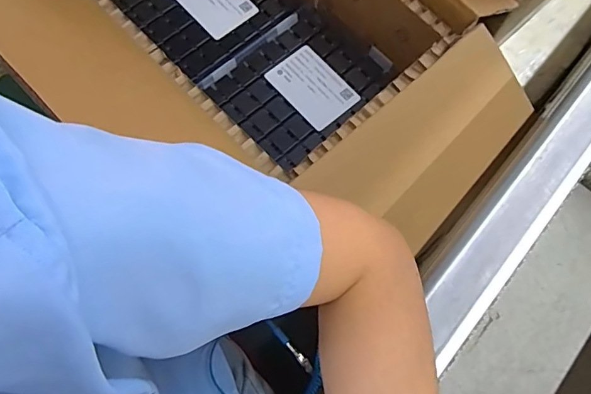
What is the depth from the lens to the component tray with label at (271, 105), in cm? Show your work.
Opposite edges: (263, 151), (377, 49)
Actual size across the view ≈ 18.5 cm
Apparent size = √((377 - 263)² + (151 - 49)²) = 153 px
Focal length ≈ 470 px
Depth = focal length × actual size / apparent size = 470 × 18.5 / 153 = 56.8 cm
